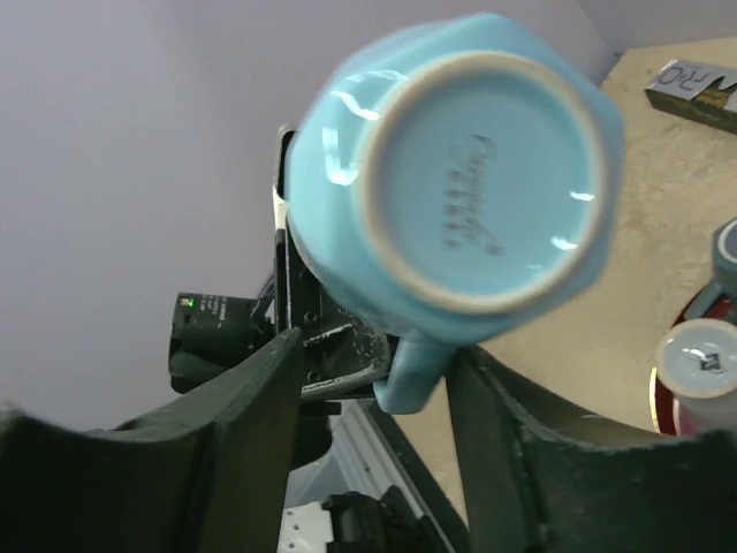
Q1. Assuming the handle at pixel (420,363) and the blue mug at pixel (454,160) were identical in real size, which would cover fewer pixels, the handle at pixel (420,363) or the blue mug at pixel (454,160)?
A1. the handle

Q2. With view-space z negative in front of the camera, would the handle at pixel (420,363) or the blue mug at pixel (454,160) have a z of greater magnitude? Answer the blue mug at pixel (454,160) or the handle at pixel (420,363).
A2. the handle

